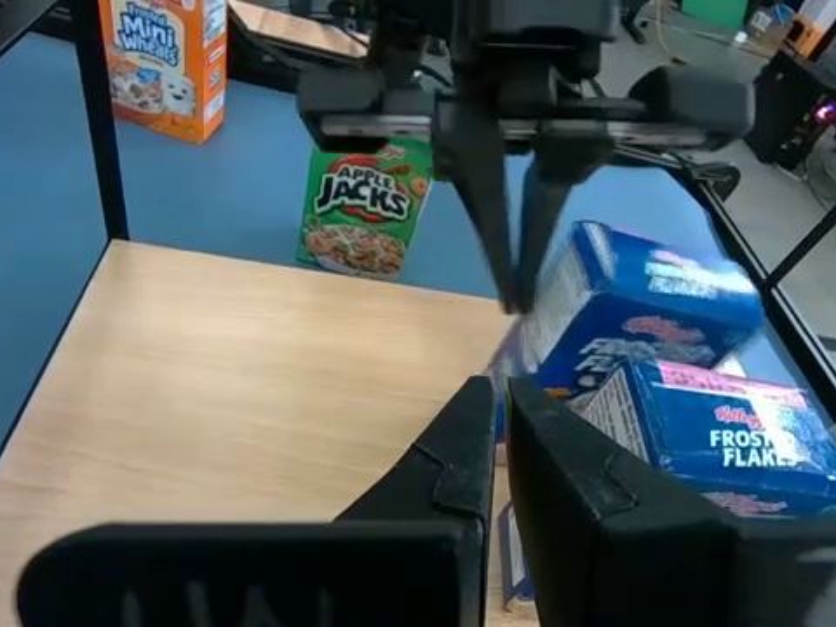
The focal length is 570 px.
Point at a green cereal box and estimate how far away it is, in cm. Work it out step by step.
Location: (368, 188)
Endpoints: (307, 196), (419, 212)
Size in pixels = sqrt((419 - 307)^2 + (212 - 196)^2) = 113 px
Physical size ≈ 7.2 cm
Distance from the camera = focal length * physical size / size in pixels = 570 * 7.2 / 113 = 36.3 cm
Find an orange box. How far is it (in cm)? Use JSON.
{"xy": [164, 33], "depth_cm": 39.3}
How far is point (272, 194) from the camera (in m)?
0.432
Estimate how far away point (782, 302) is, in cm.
52.0
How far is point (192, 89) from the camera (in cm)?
41.9
